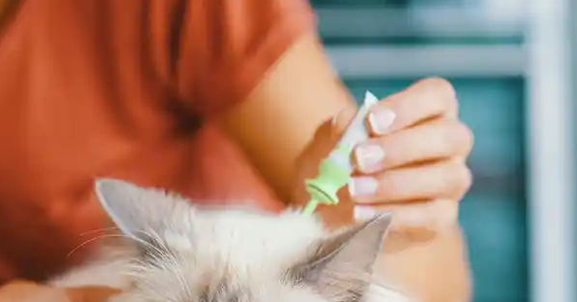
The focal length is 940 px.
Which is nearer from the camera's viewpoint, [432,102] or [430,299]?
[432,102]

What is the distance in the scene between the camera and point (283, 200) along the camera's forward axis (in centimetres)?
79

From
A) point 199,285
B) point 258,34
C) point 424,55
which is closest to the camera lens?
point 199,285

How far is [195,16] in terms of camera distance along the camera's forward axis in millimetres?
856

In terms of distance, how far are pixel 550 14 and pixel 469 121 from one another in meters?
0.27

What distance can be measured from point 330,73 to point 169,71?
0.15m

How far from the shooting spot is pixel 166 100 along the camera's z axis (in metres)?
0.89

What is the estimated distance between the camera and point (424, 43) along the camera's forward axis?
3.45 ft

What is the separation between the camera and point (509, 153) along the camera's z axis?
107cm

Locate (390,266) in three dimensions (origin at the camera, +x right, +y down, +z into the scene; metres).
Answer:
(0.08, 0.09, 0.75)

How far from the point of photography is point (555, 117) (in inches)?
46.4

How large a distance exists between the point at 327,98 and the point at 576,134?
49 cm

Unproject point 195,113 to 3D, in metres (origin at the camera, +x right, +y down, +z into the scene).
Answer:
(-0.09, -0.04, 0.89)

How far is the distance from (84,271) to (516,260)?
562mm

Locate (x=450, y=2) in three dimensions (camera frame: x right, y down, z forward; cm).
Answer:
(19, -17, 112)

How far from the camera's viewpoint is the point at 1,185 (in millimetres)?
861

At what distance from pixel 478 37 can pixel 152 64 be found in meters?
0.41

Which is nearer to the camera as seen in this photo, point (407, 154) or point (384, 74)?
point (407, 154)

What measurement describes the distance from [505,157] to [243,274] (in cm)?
51

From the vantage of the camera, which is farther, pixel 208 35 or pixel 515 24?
pixel 515 24

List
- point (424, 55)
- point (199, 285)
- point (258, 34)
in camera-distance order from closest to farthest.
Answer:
point (199, 285), point (258, 34), point (424, 55)

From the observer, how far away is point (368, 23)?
3.52 ft

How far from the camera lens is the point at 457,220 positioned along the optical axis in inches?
32.5
